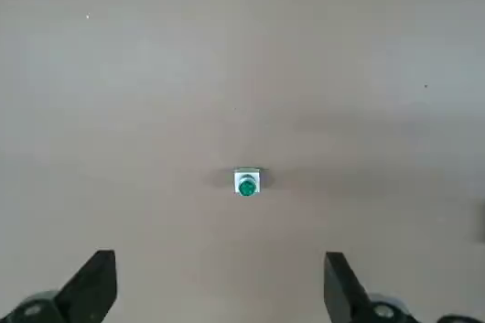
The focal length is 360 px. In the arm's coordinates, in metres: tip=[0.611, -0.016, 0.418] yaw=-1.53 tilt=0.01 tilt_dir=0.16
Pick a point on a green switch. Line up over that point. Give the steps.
Green switch: at (247, 183)
Spot straight below the gripper: (240, 143)
Error right in the picture ≈ 0.011 m
Error up in the picture ≈ -0.053 m
Picture right, in the arm's axes = (cos(yaw), sin(yaw)) = (cos(-1.53), sin(-1.53)) = (0.041, -0.999)
Picture up, in the arm's axes = (-sin(yaw), cos(yaw)) = (0.999, 0.041)
Move = error right × picture right + error up × picture up = 0.011 × (0.041, -0.999) + (-0.053) × (0.999, 0.041) = (-0.052, -0.013) m
Goal = tip + move = (0.611, -0.016) + (-0.052, -0.013) = (0.559, -0.029) m
Distance to move = √((-0.052)² + (-0.013)²) = 0.054 m
Lined up before the move (within 0.02 m)? 0.054 ≥ 0.02, so no
